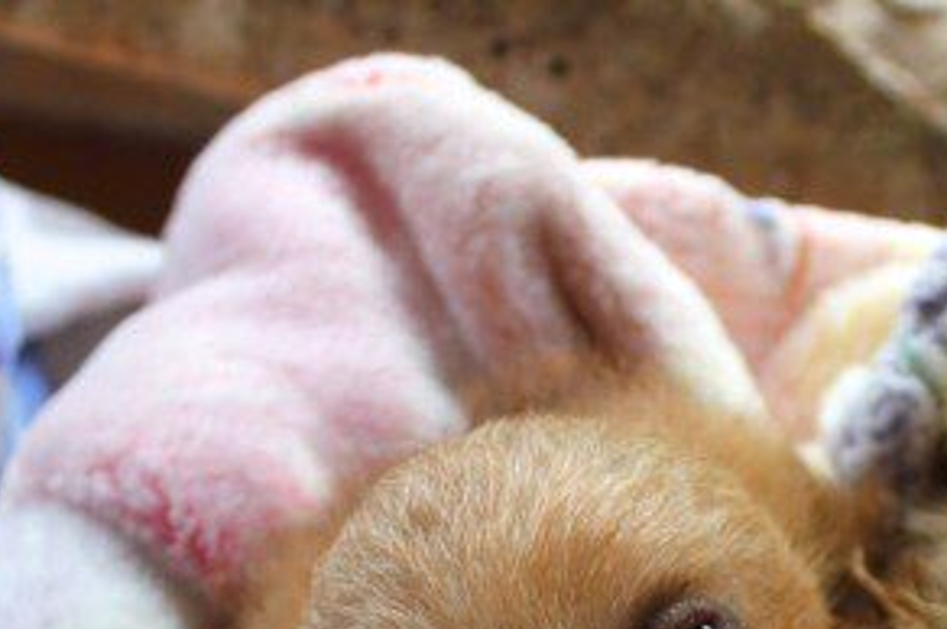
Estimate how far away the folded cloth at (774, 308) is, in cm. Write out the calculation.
Endpoints: (599, 184), (855, 357)
Real span ≈ 4.5 cm
Apparent span = sqrt((855 - 599)^2 + (357 - 184)^2) = 309 px
Focal length ≈ 3420 px
Distance from the camera = focal length * real span / apparent span = 3420 * 4.5 / 309 = 49.8 cm
